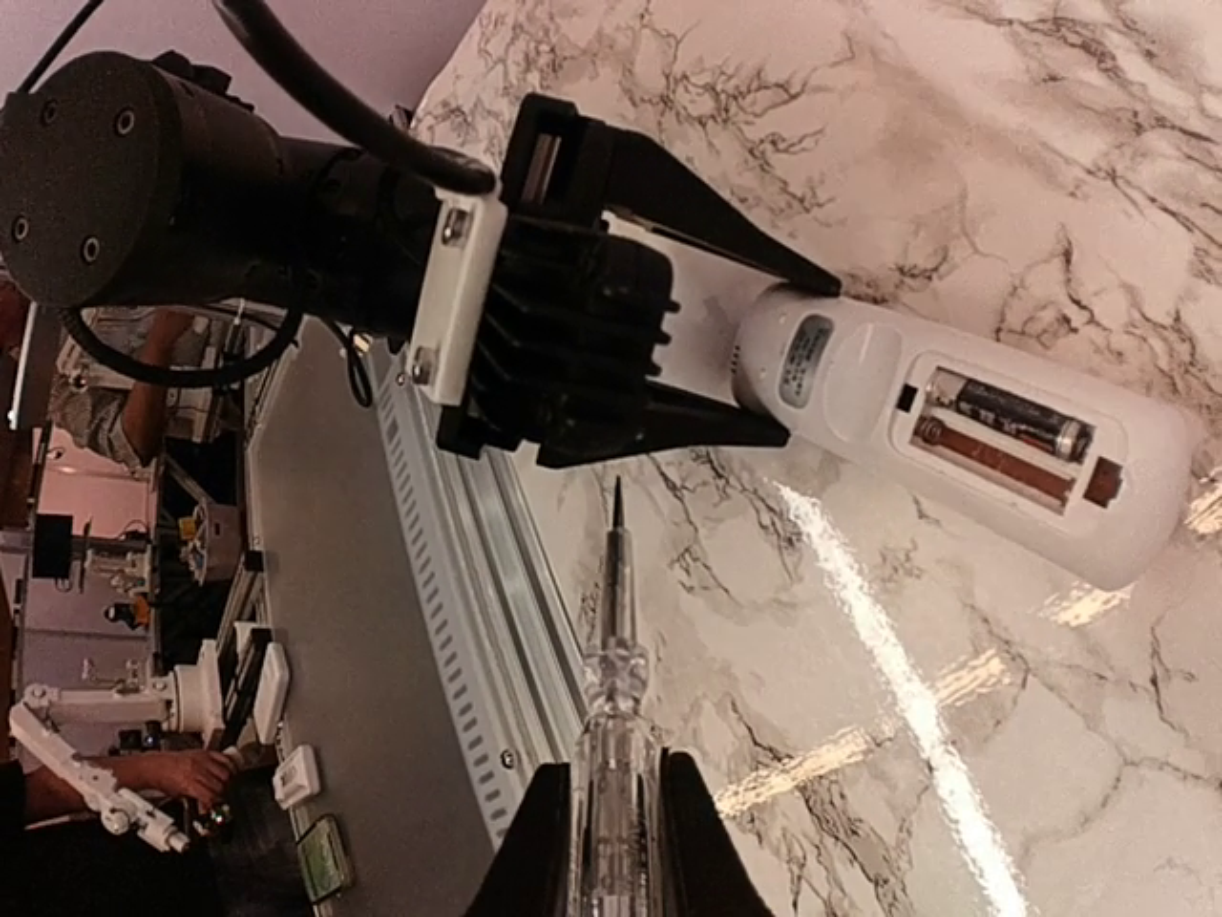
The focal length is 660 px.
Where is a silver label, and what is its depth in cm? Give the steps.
Position in the image: (812, 335)
Endpoints: (788, 403), (817, 316)
Size in the image = √((817 − 788)² + (403 − 316)²) = 92 px
True size ≈ 2.7 cm
Distance from the camera = focal length × true size ÷ size in the image = 660 × 2.7 ÷ 92 = 19.4 cm
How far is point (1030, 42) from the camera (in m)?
0.158
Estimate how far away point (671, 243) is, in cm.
27.8
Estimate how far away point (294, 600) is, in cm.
62.2
